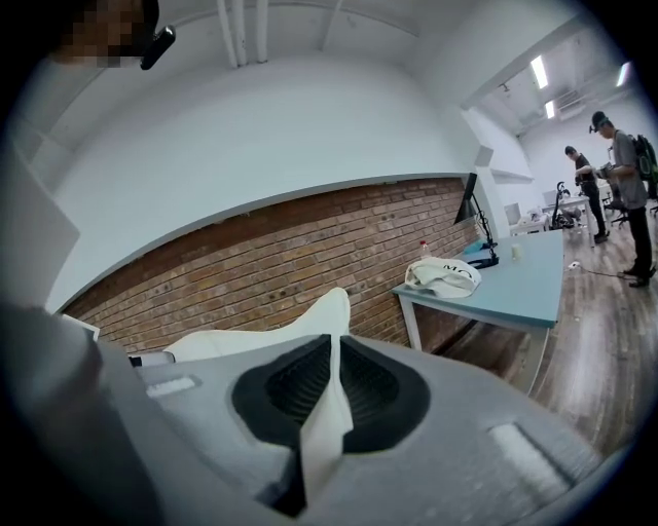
**Question:** depth check: the surface at (382, 135) vs the surface at (443, 200), which is farther
**Answer:** the surface at (443, 200)

**Question:** depth check: the surface at (390, 279) vs the surface at (435, 196), which is farther
**Answer:** the surface at (435, 196)

**Question:** depth check: the surface at (424, 135) vs the surface at (292, 186), which is farther
**Answer:** the surface at (424, 135)

**Question:** Measure how far the surface at (424, 135) and the surface at (382, 135) are from each other. Answer in inches. No need to be exact.
**Answer:** approximately 19 inches

**Question:** Camera-to-surface at (222, 231) range? Answer in inches. No need to be exact.
**Answer:** approximately 29 inches

**Question:** Please determine how far apart the surface at (443, 200) and the surface at (292, 186) are. Answer in inches. No need to be exact.
**Answer:** approximately 49 inches

